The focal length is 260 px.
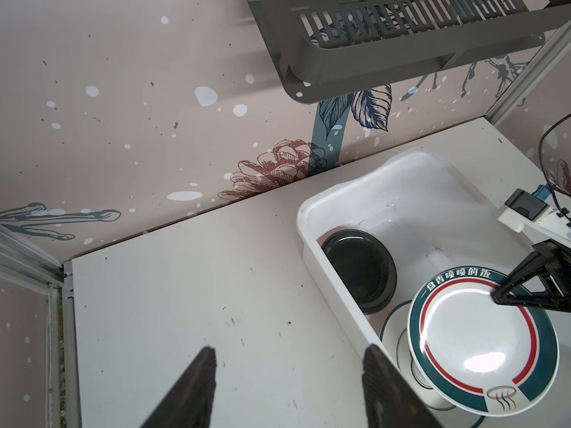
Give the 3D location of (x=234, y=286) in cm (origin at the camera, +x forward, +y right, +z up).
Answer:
(48.5, -9.4, -12.5)

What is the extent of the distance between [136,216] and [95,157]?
0.486 feet

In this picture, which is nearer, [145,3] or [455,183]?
[145,3]

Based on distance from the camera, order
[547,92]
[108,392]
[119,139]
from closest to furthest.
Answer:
[119,139], [108,392], [547,92]

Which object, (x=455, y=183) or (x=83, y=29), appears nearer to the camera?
(x=83, y=29)

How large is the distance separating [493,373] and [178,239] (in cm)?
54.6

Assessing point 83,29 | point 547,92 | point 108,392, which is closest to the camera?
point 83,29

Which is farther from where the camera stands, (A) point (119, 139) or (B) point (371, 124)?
(B) point (371, 124)

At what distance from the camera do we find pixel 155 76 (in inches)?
12.85

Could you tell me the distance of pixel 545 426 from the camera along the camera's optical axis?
414 millimetres

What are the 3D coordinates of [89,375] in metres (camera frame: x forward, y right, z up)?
(0.407, -0.298, -0.230)

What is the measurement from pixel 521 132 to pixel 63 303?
3.968 feet

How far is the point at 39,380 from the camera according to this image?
0.425 meters

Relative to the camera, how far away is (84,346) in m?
0.423

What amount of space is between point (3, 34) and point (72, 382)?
454 mm

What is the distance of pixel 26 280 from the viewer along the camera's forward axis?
44.9 centimetres

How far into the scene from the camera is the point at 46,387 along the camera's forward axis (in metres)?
0.433

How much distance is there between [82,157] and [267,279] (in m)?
0.340

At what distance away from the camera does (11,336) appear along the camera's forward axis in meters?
0.401

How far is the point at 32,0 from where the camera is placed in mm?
232

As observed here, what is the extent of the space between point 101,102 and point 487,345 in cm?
59.8

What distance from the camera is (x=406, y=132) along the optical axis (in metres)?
0.695

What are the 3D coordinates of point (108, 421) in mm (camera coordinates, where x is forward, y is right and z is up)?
(383, -253, -278)
